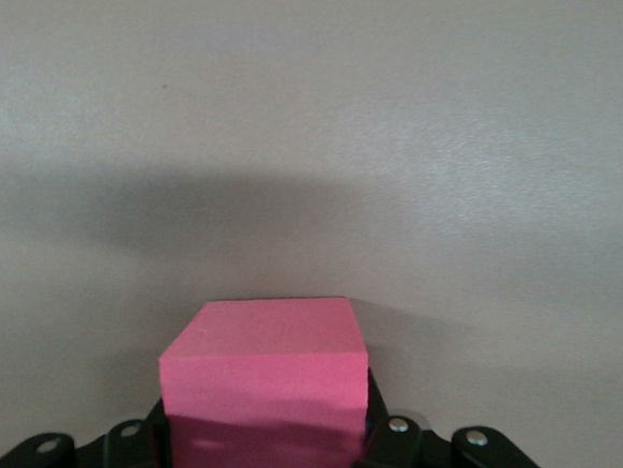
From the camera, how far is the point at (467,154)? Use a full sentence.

The z-distance from the camera to the point at (467,154) is 165 millimetres.

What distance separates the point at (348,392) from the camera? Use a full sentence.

The z-distance from the camera to the point at (348,392) is 119 millimetres.

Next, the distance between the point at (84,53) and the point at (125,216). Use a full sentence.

Between the point at (84,53) and the point at (125,216), the distance is 69 millimetres.

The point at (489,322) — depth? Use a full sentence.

The distance between the camera and the point at (489,322) comes out to 172 millimetres.

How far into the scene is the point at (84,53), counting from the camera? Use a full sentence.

The distance between the lens and the point at (84,53) is 166 millimetres.

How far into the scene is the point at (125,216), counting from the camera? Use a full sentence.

The point at (125,216) has a depth from the camera of 174 millimetres.

